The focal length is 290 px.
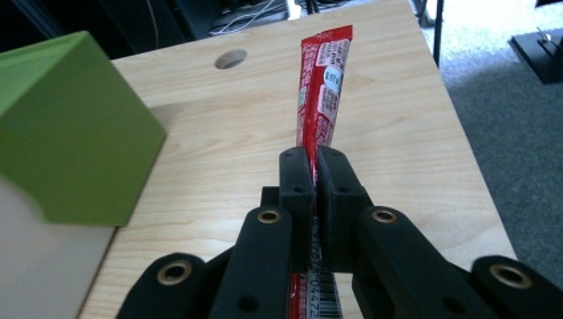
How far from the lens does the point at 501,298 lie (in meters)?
0.051

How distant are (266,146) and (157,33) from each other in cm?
145.1

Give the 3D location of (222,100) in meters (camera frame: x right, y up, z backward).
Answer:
(-0.072, 0.072, -0.356)

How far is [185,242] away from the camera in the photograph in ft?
0.777

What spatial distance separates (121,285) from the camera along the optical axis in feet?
0.744

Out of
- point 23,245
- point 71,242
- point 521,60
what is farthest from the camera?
point 521,60

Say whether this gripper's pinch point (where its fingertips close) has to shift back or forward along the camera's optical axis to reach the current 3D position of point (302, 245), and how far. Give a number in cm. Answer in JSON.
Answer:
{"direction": "back", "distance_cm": 3.2}

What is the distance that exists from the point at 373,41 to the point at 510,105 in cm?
93.0

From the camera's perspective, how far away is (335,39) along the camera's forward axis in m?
0.139

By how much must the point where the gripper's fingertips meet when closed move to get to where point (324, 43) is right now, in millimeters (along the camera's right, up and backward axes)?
(12, 62, -26)

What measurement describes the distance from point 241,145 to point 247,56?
177 mm

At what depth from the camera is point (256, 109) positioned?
324 mm

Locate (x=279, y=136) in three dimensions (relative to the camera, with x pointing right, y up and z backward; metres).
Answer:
(-0.002, 0.023, -0.287)

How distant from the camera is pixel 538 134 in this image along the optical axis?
890 mm

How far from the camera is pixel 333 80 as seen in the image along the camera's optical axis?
12.8cm

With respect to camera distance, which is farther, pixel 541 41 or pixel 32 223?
pixel 541 41

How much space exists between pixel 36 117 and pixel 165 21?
151.8 cm

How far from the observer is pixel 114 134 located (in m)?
0.261

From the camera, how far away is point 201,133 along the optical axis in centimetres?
32.4

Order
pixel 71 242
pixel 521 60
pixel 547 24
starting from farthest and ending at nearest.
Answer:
pixel 547 24, pixel 521 60, pixel 71 242

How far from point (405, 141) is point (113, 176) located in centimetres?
25.5

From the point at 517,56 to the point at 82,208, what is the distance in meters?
1.475

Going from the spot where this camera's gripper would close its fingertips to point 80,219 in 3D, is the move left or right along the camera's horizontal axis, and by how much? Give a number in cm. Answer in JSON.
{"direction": "left", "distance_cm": 16.2}

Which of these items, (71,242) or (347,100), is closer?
(71,242)

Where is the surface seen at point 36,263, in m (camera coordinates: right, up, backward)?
(-0.165, -0.071, -0.193)

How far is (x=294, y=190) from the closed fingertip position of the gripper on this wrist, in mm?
34

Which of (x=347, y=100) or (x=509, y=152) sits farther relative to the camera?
(x=509, y=152)
